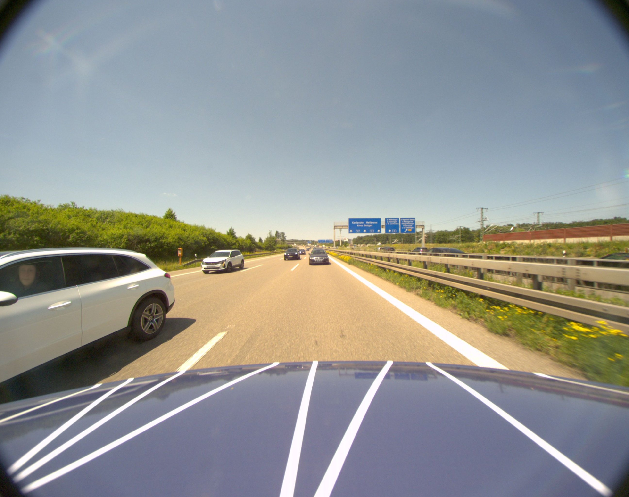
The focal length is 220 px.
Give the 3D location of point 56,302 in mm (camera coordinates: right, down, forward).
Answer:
(-3331, 659, 2843)

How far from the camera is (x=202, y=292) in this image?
9128 millimetres

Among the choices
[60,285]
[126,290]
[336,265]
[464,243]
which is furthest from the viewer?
[464,243]

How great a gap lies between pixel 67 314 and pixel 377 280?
32.9 feet

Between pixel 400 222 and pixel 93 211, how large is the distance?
199 feet

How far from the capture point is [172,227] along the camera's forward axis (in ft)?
129

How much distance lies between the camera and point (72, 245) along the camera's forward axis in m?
20.4

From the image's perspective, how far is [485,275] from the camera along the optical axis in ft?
15.7

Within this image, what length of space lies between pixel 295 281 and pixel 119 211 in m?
35.0

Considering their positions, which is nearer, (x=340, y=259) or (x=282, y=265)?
(x=282, y=265)

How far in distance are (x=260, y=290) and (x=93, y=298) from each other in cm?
613

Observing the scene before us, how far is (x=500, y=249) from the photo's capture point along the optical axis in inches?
1593

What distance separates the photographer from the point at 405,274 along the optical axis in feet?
28.1

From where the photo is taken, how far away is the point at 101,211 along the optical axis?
29301mm

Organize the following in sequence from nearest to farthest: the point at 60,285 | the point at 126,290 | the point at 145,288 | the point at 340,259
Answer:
the point at 60,285, the point at 126,290, the point at 145,288, the point at 340,259

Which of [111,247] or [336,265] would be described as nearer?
[336,265]

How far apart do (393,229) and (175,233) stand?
50.0 m

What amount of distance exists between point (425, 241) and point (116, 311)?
65.8 metres

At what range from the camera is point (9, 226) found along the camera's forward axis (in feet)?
52.0

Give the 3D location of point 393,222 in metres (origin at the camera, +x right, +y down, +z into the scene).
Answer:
(21.02, -7.63, 59.92)

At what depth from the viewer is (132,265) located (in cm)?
389

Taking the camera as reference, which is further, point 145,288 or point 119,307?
point 145,288

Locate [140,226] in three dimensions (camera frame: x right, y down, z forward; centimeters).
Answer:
(-2368, -334, 2980)
